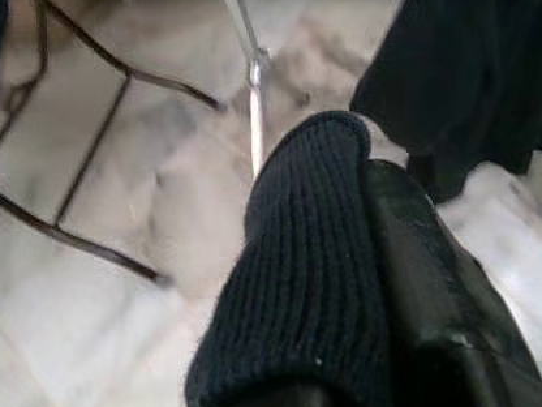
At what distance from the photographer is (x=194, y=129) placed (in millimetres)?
1148

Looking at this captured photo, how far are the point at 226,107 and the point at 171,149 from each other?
0.16 metres

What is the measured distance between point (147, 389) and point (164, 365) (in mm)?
44

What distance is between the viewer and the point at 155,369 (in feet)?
2.89

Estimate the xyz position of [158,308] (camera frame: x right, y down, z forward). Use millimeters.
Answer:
(-198, 183, 936)

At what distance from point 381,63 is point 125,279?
0.64m

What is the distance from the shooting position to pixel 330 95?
1.13 meters

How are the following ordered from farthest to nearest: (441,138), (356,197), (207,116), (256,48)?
(207,116), (256,48), (441,138), (356,197)

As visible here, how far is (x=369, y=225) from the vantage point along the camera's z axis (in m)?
0.07

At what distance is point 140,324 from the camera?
927mm

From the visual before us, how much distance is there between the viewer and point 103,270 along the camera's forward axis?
3.272 feet

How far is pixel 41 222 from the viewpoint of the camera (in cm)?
89.2

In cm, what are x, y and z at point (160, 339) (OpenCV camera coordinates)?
(-18.6, 22.9, 90.5)

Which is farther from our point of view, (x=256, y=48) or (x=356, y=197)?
(x=256, y=48)

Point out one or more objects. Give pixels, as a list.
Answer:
- knit fabric (300, 253)

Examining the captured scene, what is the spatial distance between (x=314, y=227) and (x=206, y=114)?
44.64 inches

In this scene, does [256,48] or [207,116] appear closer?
[256,48]

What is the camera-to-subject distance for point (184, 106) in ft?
3.92
